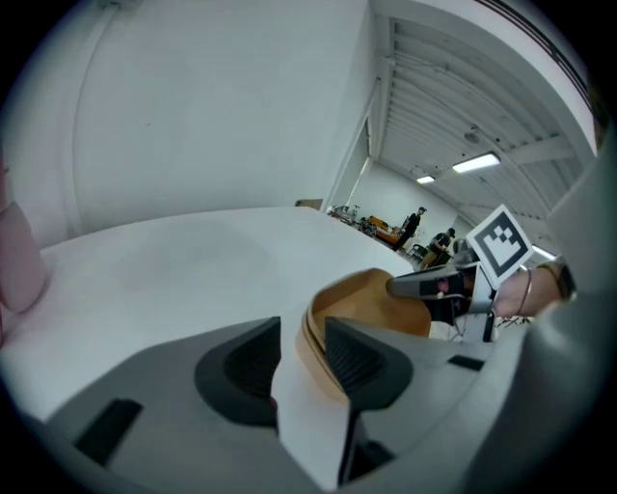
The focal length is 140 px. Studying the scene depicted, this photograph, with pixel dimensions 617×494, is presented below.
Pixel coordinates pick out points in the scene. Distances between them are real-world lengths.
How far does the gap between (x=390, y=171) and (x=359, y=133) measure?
160.13 inches

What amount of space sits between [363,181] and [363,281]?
18.048ft

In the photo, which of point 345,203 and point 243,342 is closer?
point 243,342

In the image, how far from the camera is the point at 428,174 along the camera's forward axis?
358.0 cm

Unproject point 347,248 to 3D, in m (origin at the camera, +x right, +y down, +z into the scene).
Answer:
(0.134, 0.006, 0.470)

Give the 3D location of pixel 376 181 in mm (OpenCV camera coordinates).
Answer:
(2488, -2334, 4670)

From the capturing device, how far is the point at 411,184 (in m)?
4.365

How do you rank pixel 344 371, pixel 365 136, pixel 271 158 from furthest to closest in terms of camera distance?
1. pixel 365 136
2. pixel 271 158
3. pixel 344 371

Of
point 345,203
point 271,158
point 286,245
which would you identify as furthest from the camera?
point 345,203

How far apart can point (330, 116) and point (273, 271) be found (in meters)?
1.119

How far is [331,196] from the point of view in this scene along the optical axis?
6.048 ft

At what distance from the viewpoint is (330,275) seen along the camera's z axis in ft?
1.016

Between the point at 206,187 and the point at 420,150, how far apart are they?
14.942 ft

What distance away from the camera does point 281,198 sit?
2.770 feet

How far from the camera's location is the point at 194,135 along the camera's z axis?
0.269 metres

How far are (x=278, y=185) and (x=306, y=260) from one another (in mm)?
575

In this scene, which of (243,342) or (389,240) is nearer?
(243,342)

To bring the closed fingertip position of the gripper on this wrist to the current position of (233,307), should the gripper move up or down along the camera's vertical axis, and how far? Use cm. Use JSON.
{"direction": "down", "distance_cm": 2.7}

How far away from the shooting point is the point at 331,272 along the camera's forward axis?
0.321 meters

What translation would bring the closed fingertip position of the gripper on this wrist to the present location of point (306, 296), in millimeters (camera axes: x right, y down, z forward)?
(-10, 31, 125)

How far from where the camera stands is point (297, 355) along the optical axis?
5.79 inches

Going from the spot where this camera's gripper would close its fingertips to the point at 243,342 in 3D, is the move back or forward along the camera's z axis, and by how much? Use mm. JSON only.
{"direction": "back", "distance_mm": 50}

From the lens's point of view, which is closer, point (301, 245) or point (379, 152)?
point (301, 245)

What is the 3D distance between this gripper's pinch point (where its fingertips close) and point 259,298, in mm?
120

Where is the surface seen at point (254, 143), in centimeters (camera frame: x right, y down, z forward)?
(-20.0, -39.0, 46.0)

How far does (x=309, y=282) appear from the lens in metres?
0.269

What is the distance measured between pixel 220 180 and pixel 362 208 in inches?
201.87
